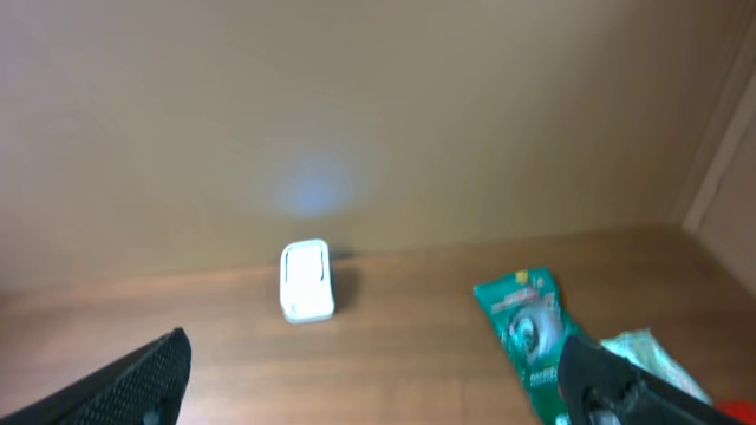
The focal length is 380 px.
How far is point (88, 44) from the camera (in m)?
0.554
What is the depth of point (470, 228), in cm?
77.7
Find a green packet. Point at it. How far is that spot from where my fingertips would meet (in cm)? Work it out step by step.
Where the fingertips would meet: pixel (373, 351), depth ≈ 9.5 cm
Green packet: pixel (517, 299), depth ≈ 64.6 cm
Ahead = object depth - fingertip depth = 64.6 - 9.5 = 55.1 cm
Right of the fingertips ≈ 24.3 cm
Down from the fingertips ≈ 11.4 cm
Total distance = √(ahead² + right² + down²) = √(55.1² + 24.3² + 11.4²) = 61.3 cm
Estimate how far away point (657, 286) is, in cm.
65.0
